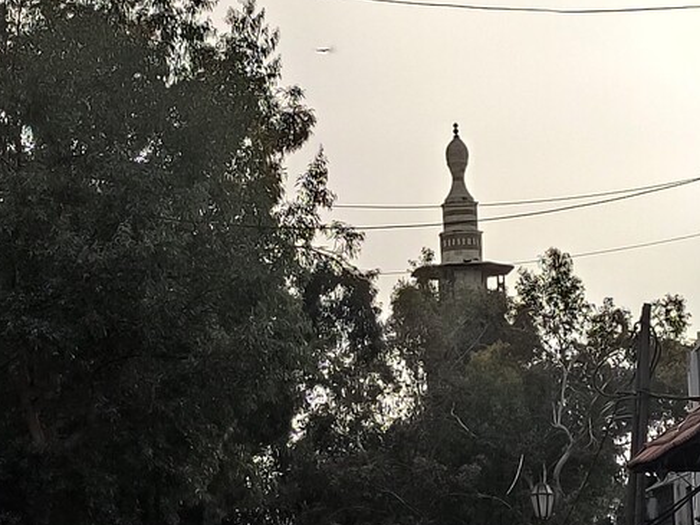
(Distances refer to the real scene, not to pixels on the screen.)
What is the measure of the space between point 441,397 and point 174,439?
22281mm

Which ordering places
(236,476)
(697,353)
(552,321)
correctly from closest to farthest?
(236,476) → (697,353) → (552,321)

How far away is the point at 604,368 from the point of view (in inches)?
2035

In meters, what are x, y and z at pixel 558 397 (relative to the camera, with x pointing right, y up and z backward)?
(5.52, -3.58, -50.61)

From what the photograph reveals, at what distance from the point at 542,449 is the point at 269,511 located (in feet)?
34.3

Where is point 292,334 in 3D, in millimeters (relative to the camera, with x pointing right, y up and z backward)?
(-939, -1173, -31141)

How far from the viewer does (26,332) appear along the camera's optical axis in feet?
93.9

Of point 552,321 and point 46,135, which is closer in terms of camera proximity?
point 46,135

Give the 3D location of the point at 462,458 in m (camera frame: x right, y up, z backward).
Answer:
(3.05, -5.32, -51.93)

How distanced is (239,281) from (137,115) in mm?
3028

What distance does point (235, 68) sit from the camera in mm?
33765

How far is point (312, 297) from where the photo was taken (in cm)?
4371

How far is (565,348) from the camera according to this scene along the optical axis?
5149 centimetres

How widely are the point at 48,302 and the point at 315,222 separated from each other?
34.8 feet

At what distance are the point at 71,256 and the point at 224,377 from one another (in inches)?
120

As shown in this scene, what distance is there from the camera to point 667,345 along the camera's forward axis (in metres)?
55.2

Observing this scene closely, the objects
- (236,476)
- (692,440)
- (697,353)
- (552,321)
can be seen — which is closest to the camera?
(692,440)

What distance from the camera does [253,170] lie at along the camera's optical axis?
32502 millimetres

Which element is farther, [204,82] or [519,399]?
[519,399]

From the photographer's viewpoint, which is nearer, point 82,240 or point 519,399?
point 82,240

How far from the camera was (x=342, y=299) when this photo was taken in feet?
147

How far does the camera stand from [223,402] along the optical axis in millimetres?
29831

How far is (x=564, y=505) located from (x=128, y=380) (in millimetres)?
22681
